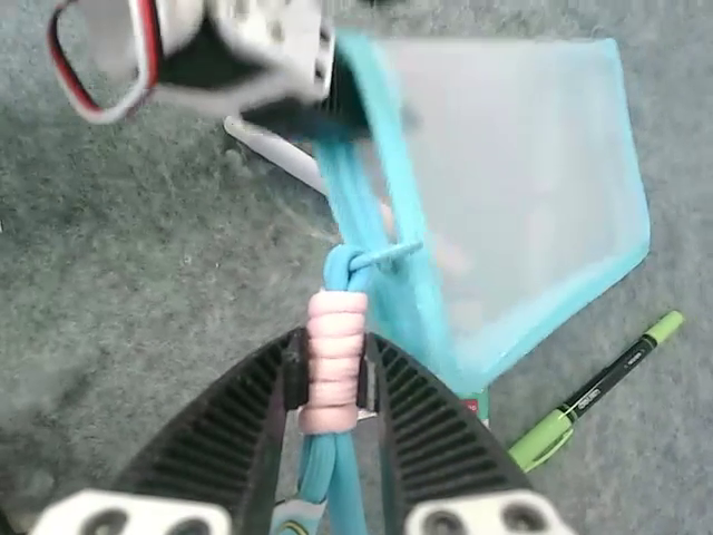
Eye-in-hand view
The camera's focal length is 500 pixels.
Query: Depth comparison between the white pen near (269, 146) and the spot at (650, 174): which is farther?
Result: I think the spot at (650, 174).
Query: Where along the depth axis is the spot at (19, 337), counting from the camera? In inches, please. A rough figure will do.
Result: I'd say 8 inches.
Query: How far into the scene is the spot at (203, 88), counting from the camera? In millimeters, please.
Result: Roughly 126 millimeters.
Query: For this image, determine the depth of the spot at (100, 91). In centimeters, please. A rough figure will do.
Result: The depth is 23 centimeters.
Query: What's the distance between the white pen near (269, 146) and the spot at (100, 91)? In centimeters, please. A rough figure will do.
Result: ~8 centimeters
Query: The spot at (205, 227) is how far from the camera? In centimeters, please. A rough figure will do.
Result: Roughly 24 centimeters from the viewpoint.
